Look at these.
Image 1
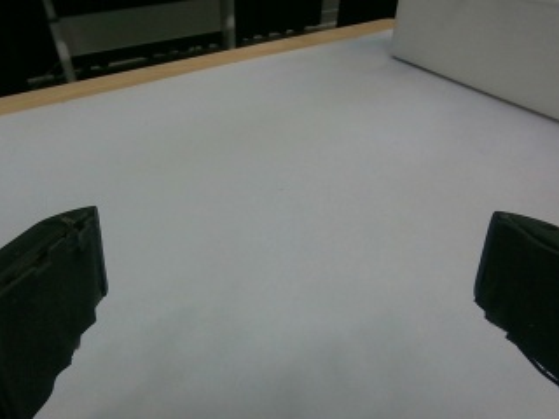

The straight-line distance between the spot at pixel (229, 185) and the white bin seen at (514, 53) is 0.305 m.
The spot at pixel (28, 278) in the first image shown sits 0.063 m from the camera.
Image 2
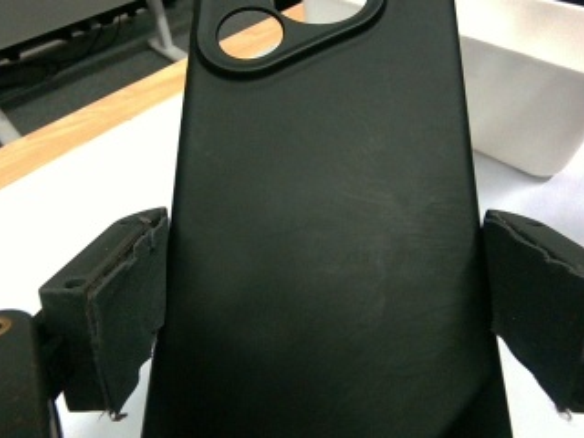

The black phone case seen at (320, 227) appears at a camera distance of 0.095 m.
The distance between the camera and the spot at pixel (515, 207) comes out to 0.303 m.
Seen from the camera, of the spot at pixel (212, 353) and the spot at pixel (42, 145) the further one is the spot at pixel (42, 145).
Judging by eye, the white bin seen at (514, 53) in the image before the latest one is 0.369 m from the camera.
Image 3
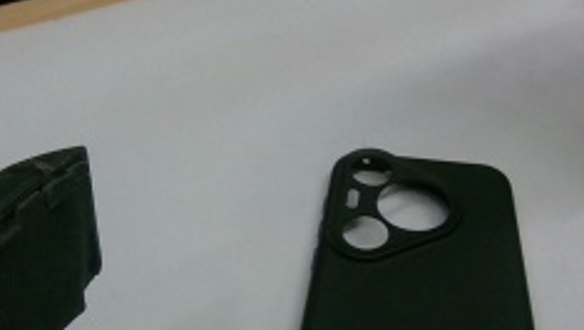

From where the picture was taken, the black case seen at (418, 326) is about 0.178 m away.
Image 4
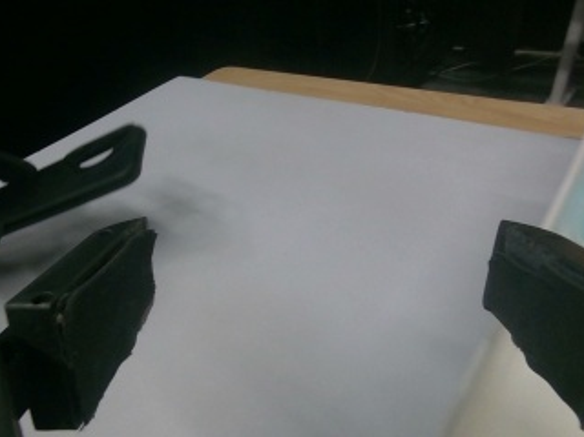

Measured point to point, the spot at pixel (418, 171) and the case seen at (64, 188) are 0.280 m apart.
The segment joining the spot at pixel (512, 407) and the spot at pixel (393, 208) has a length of 0.159 m.
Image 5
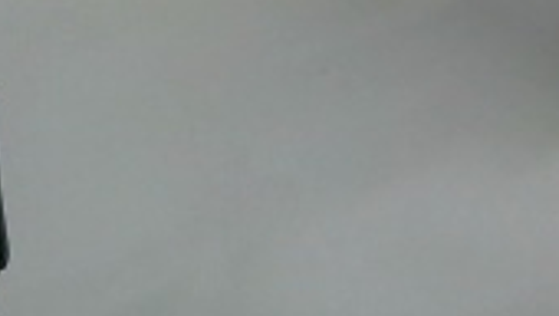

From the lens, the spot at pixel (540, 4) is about 0.296 m away.
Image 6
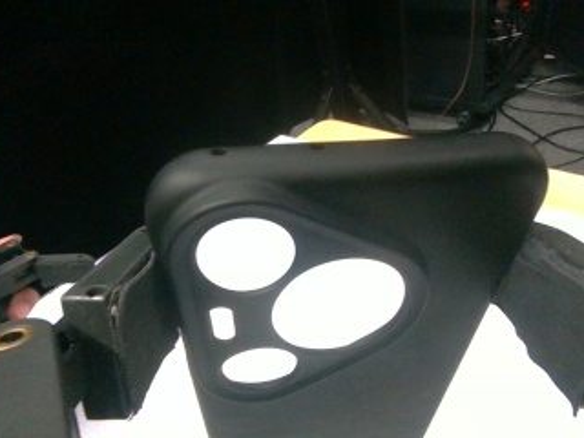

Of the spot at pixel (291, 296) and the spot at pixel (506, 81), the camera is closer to the spot at pixel (291, 296).
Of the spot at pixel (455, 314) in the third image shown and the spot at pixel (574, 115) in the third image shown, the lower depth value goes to the spot at pixel (455, 314) in the third image shown.
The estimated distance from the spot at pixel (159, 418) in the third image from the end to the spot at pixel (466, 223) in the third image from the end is 0.238 m.
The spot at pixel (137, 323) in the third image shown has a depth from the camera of 0.196 m.
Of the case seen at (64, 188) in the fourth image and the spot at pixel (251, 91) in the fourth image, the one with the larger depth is the spot at pixel (251, 91) in the fourth image.
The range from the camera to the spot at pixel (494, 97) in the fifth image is 0.254 m.
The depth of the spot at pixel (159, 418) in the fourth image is 0.215 m.
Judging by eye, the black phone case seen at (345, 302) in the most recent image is 0.083 m from the camera.
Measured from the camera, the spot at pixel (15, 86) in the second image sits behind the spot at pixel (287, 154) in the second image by 1.566 m.
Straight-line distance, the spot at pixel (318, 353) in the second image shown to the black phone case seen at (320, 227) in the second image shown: 0.029 m.
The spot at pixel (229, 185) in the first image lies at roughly 0.268 m from the camera.
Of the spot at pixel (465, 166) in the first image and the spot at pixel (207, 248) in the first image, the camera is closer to the spot at pixel (207, 248) in the first image.
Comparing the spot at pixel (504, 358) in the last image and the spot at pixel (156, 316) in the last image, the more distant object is the spot at pixel (504, 358) in the last image.
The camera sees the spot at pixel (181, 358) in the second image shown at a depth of 0.089 m.
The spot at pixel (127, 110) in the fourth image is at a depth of 0.571 m.
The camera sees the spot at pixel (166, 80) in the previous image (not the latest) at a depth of 0.264 m.
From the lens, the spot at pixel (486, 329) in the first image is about 0.192 m away.
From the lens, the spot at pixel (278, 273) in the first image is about 0.211 m away.
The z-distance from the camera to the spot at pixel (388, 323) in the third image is 0.179 m.
